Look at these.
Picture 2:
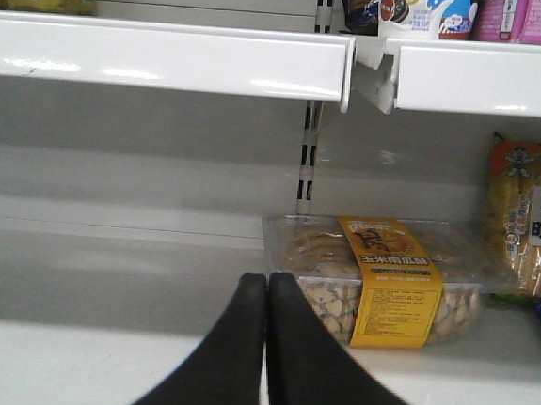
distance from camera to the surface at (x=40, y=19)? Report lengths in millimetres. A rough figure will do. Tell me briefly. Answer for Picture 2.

The surface at (x=40, y=19) is at a depth of 234mm.

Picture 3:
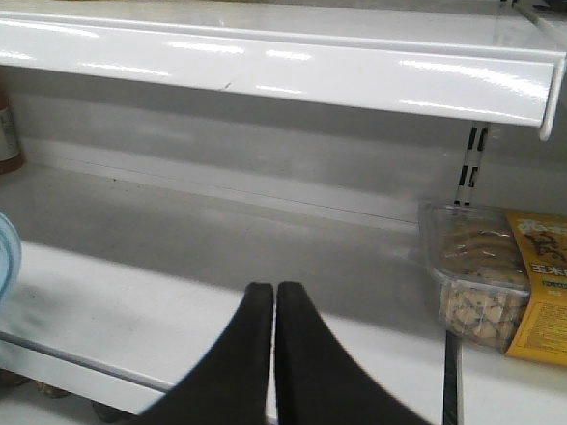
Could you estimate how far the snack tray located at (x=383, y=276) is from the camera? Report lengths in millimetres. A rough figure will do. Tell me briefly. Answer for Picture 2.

Measured from the camera, the snack tray located at (x=383, y=276) is 423mm away.

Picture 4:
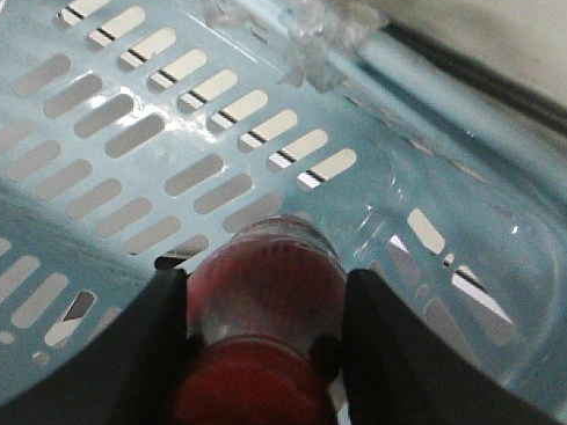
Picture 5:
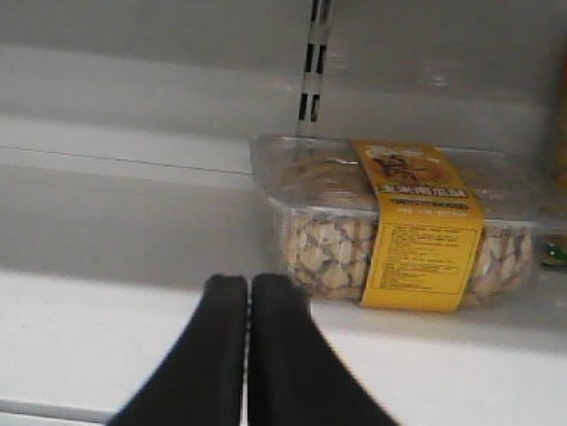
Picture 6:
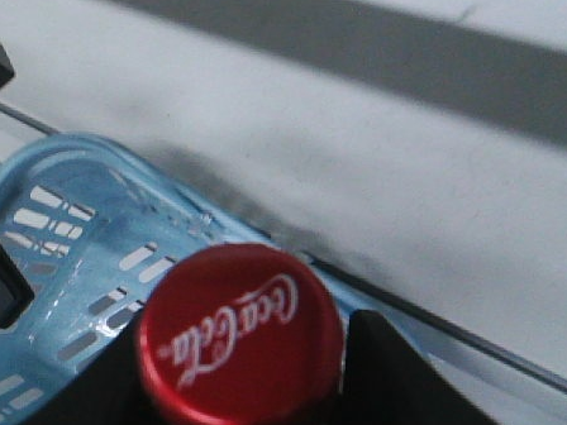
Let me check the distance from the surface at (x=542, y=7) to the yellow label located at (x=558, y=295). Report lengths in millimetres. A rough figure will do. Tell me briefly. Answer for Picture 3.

distance from the surface at (x=542, y=7) to the yellow label located at (x=558, y=295) is roughly 246mm

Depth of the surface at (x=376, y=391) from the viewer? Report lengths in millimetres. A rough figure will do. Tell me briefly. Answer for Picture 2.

The z-distance from the camera to the surface at (x=376, y=391) is 70mm.

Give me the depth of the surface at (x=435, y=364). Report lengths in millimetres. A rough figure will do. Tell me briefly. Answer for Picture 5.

The distance from the camera to the surface at (x=435, y=364) is 508mm.

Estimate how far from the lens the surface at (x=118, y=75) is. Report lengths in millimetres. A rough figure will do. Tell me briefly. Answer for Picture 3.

In camera coordinates, the surface at (x=118, y=75) has a depth of 279mm.

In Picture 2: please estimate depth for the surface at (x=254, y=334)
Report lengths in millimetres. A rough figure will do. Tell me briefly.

The estimated depth of the surface at (x=254, y=334) from the camera is 87mm.

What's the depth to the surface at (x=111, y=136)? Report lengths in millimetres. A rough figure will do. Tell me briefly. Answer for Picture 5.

The estimated depth of the surface at (x=111, y=136) from the camera is 725mm.

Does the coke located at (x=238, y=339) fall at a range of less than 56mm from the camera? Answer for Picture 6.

No.

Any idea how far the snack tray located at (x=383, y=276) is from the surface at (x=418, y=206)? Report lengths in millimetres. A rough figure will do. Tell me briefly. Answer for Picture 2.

The distance of the snack tray located at (x=383, y=276) from the surface at (x=418, y=206) is about 231mm.

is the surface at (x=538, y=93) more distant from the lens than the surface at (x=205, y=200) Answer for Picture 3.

No.

